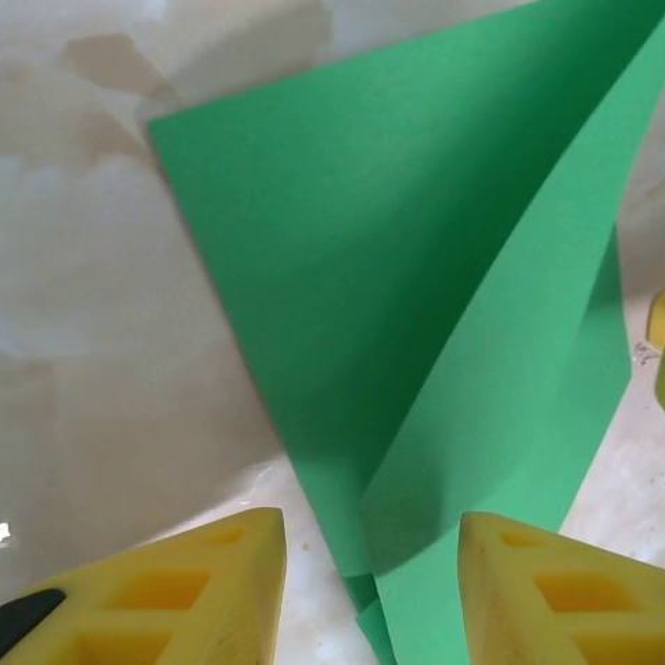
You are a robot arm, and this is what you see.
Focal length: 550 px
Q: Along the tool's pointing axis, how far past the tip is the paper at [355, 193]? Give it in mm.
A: 30 mm
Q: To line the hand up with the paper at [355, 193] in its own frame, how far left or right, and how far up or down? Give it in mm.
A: 4 mm left; 52 mm up
